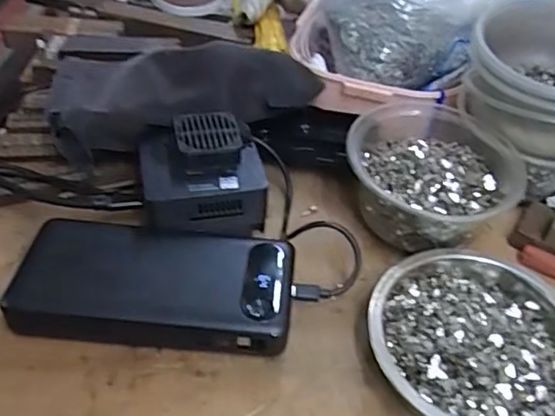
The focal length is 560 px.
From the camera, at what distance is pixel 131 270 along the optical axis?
33.0cm

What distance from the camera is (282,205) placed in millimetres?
405

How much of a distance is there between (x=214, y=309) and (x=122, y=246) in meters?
0.07

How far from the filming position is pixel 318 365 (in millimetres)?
322

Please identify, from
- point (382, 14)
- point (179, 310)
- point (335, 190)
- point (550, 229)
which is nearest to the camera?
point (179, 310)

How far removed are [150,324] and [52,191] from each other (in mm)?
144

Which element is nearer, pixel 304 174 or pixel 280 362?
pixel 280 362

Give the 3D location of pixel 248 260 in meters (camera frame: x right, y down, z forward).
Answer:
(-0.017, 0.031, 0.339)

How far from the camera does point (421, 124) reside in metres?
0.42

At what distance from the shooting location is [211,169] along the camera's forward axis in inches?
14.45

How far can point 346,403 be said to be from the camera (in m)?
0.30

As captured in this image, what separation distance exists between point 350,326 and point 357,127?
139 millimetres

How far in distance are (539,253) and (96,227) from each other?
0.29 meters

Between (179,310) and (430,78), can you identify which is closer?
(179,310)

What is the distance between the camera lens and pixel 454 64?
467 mm

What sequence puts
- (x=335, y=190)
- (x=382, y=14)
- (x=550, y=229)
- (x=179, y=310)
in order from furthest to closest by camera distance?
(x=382, y=14)
(x=335, y=190)
(x=550, y=229)
(x=179, y=310)

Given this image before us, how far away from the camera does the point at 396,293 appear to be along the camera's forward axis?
344 millimetres

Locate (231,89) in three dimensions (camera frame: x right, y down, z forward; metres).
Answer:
(-0.032, -0.083, 0.397)

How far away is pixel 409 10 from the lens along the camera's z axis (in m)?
0.43

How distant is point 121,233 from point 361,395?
173 mm

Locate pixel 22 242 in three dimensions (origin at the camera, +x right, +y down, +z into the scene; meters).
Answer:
(-0.162, 0.022, 0.369)

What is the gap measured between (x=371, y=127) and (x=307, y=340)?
165mm
